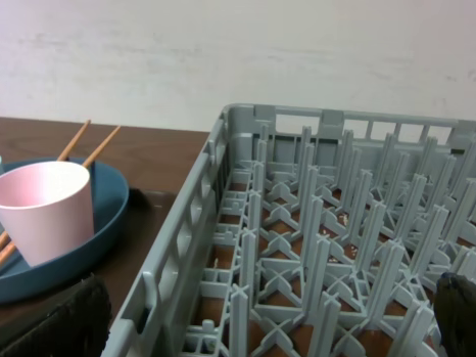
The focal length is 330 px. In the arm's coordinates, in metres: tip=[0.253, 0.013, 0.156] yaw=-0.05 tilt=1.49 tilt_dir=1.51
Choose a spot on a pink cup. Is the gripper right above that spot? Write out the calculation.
Pink cup: pixel (38, 209)
Going straight down, the gripper lands: below the image
Gap right in the image: about -0.173 m
Gap up in the image: about 0.145 m
Image right, in the arm's axes = (cos(yaw), sin(yaw)) = (cos(-0.05), sin(-0.05)) = (0.999, -0.050)
Image up, in the arm's axes = (-sin(yaw), cos(yaw)) = (0.050, 0.999)
Move = gap right * image right + gap up * image up = -0.173 * (0.999, -0.050) + 0.145 * (0.050, 0.999) = (-0.166, 0.154) m
Goal = tip + move = (0.253, 0.013) + (-0.166, 0.154) = (0.087, 0.167) m
Length of the move = sqrt((-0.166)^2 + 0.154^2) = 0.226 m
Lined up (within 0.02 m)? 0.226 >= 0.02, so no
